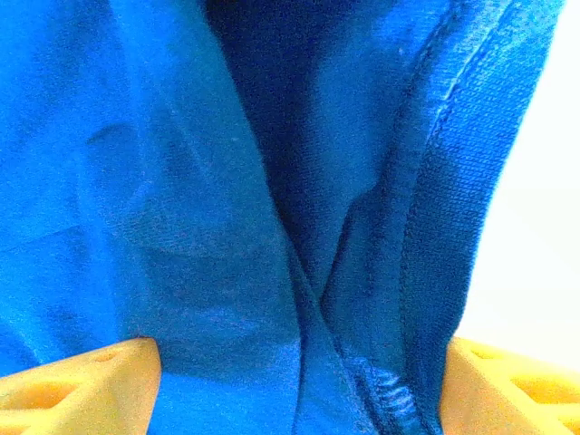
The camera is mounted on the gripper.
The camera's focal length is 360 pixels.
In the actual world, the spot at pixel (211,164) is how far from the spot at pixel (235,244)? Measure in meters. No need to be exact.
0.02 m
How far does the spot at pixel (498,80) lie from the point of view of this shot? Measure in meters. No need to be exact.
0.07 m
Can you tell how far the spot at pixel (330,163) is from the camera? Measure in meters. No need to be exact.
0.08 m
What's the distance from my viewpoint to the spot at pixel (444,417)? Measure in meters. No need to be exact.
0.08 m
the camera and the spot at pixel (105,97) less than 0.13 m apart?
Yep
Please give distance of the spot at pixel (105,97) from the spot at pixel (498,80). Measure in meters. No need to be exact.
0.09 m
